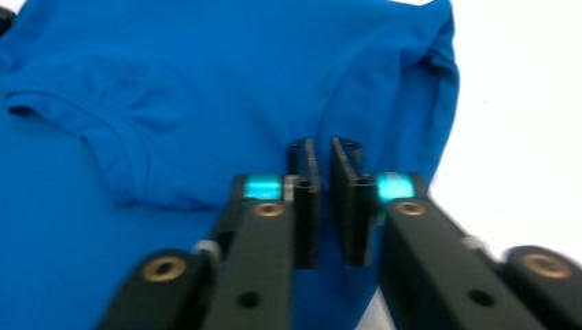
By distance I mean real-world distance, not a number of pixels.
What's the as-the-crow-flies distance from the spot at pixel column 157, row 57 to the spot at pixel column 563, row 222? No need to be exact. -> 204 mm
What's the z-distance of the spot at pixel column 330, row 127 from the camera? No need to be exact. -> 116 mm
Please report the distance between the lens and the spot at pixel column 210, row 107. No need to be exact. -> 147 mm
Camera distance of the spot at pixel column 312, row 305? No need to be exact. -> 89 mm
